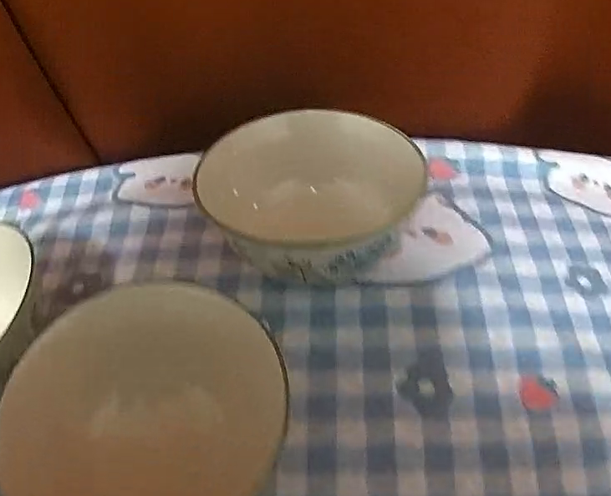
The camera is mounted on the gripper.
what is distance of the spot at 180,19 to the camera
32.9 cm, roughly.
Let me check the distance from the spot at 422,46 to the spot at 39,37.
roughly 26.8 cm
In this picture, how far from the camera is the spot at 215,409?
The spot at 215,409 sits about 21.1 cm away.
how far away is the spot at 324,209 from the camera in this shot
The camera is 31.1 cm from the spot at 324,209.
